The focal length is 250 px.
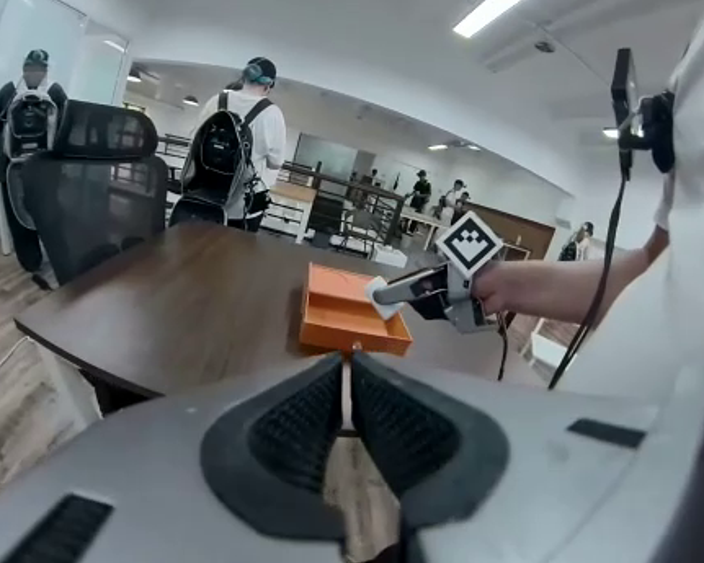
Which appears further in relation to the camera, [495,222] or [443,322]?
[495,222]

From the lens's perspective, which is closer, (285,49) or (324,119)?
(285,49)

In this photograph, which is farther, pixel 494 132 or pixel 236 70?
pixel 494 132

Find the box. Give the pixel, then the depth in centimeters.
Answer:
(350, 312), 64.9 centimeters

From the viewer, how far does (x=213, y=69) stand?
2.386 metres

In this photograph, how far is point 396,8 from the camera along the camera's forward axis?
1978 millimetres

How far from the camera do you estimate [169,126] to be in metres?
4.057

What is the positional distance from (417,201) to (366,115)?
78.77 inches

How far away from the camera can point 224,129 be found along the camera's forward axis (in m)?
0.928

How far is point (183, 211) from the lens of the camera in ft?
3.296

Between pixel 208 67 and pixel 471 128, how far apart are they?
13.370ft

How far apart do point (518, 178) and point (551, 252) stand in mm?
1734

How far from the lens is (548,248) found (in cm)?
452.9

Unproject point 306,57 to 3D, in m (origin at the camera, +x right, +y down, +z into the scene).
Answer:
(-0.583, -2.929, 2.394)

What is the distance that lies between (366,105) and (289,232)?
6.937 ft

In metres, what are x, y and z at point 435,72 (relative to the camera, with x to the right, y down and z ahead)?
(1.251, -2.904, 2.643)

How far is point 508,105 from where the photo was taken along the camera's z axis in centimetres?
297.3

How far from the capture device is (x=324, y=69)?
98.72 inches
